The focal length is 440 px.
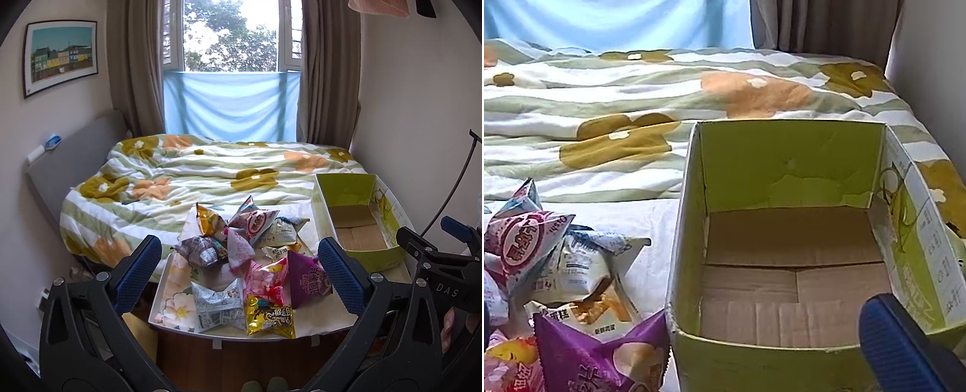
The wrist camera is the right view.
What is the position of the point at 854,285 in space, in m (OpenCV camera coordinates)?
(0.152, 0.104, 0.492)

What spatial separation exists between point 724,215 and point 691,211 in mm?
119

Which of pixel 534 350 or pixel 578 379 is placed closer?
pixel 578 379

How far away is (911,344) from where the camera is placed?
0.092 m

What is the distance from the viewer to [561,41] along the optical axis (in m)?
1.561

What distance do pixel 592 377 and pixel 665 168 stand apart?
63.6cm

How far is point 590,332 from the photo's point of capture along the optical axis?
1.220 feet

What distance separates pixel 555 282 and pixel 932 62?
124.5cm

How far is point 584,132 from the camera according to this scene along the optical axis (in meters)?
1.019

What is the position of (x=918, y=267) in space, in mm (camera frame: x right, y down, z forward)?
(201, 74, 421)

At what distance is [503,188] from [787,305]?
669 millimetres

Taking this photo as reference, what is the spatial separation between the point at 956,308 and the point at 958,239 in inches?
20.66

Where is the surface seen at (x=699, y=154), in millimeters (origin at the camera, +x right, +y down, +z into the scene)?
(-30, -50, 527)

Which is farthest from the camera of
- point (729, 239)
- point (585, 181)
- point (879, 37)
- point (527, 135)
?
point (879, 37)

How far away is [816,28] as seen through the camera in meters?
1.502

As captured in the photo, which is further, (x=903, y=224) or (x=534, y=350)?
(x=903, y=224)

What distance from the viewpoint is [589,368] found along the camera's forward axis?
30.9cm

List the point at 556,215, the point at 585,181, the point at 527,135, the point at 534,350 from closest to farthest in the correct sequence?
1. the point at 534,350
2. the point at 556,215
3. the point at 585,181
4. the point at 527,135

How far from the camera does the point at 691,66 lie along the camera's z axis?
4.129 ft

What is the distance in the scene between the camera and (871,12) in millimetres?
1432

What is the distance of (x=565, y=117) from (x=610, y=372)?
33.93 inches

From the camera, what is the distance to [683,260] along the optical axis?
388 millimetres

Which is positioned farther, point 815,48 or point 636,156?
point 815,48
